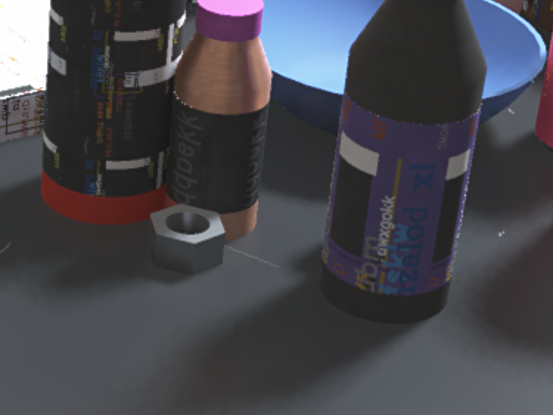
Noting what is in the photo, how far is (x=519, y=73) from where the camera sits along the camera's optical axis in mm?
1032

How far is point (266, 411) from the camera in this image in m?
0.786

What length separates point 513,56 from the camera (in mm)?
1048

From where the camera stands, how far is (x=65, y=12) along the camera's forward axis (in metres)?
0.864

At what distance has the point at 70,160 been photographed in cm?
89.5

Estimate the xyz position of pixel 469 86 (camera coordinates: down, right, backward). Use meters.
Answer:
(-0.050, 0.080, -0.809)

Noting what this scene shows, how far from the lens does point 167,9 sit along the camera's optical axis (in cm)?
86.5

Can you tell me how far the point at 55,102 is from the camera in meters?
0.890

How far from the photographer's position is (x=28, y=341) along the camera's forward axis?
812 mm

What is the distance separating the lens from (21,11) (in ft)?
3.456
